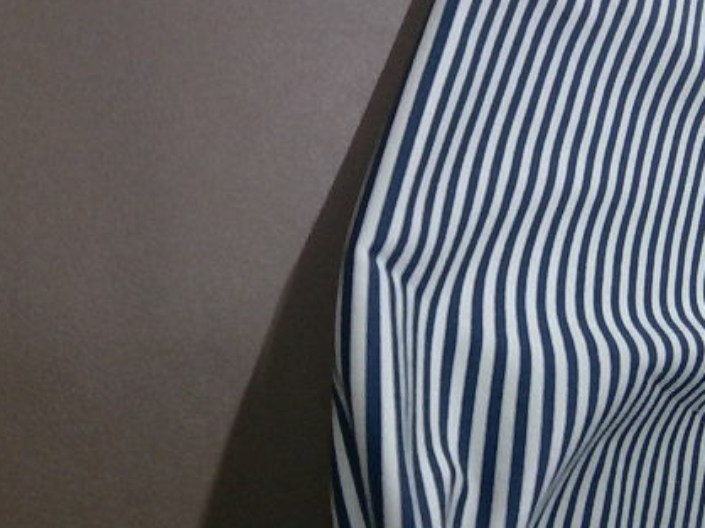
The spot at pixel (474, 162) — depth?

198 millimeters or so.

Check which of the spot at pixel (640, 486) and the spot at pixel (209, 166) is farther from the camera.

The more distant is the spot at pixel (640, 486).

Is the spot at pixel (441, 233) nearer the camera than the spot at pixel (32, 454) is? Reply YES or NO.

NO

The spot at pixel (640, 486) and the spot at pixel (474, 162): distance?

About 98 millimeters apart.

At what distance from the camera does the spot at pixel (516, 474) appear?

About 183 millimeters from the camera.

i need the depth for the spot at pixel (275, 63)

Close to 178 millimeters.

How far would I have to move to get from the spot at pixel (441, 233) to the spot at pixel (209, 166) in a straight line?

Around 58 millimeters, point to point.

